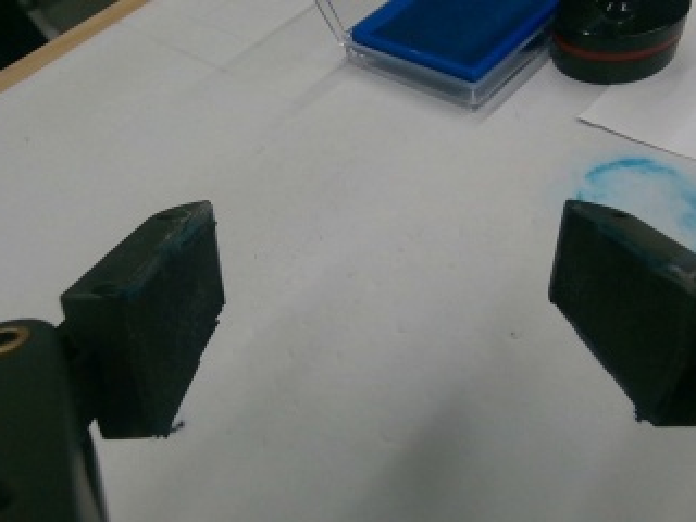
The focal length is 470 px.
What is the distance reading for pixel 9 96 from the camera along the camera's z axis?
33.6cm

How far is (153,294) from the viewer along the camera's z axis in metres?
0.078

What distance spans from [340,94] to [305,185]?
66mm

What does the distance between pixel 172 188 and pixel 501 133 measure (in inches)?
6.13

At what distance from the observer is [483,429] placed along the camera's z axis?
0.134 meters

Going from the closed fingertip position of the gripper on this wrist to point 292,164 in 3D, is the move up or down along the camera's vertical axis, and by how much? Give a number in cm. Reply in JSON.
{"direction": "up", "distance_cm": 4.1}

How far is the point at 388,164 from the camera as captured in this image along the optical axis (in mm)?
207

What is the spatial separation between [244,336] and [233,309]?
13 mm

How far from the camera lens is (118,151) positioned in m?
0.263

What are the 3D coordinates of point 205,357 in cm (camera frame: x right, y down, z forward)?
(-5.1, 3.5, 17.0)

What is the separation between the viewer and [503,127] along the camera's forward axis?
0.669ft

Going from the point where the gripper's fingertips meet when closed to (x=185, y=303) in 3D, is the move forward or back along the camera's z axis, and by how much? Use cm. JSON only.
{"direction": "back", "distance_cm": 1.8}

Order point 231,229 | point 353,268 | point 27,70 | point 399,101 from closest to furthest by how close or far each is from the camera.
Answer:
point 353,268 < point 231,229 < point 399,101 < point 27,70

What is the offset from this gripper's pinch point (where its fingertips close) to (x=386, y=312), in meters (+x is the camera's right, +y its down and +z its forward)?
(0.005, 0.022, 0.056)

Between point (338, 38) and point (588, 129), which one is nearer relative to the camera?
point (588, 129)

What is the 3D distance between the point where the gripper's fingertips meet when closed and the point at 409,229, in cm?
7.8

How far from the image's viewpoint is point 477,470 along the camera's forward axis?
0.128m

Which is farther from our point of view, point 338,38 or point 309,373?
point 338,38

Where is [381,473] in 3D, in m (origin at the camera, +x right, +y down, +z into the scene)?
(0.010, 0.060, 0.133)

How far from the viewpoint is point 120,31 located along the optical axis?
0.361 m

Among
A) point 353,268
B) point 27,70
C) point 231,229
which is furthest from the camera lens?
point 27,70

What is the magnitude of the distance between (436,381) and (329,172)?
0.108 meters

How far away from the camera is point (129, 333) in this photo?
73 mm

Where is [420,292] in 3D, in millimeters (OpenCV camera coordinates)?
(26, 11, 165)

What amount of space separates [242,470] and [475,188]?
13.2cm

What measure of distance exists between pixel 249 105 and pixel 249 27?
0.298ft

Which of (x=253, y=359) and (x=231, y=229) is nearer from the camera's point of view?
(x=253, y=359)
